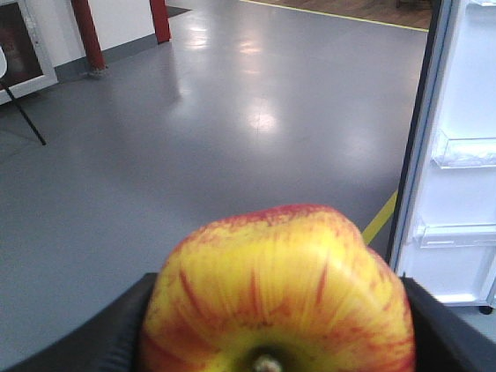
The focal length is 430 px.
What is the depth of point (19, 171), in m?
2.381
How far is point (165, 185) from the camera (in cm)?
224.5
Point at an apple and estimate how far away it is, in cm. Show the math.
Position in the image: (277, 322)
Edges: (146, 313), (410, 313)
Size in pixels = 410 - 146 = 264 px
Physical size ≈ 5.7 cm
Distance from the camera = focal length × physical size / size in pixels = 430 × 5.7 / 264 = 9.3 cm
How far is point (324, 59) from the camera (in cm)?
363.8
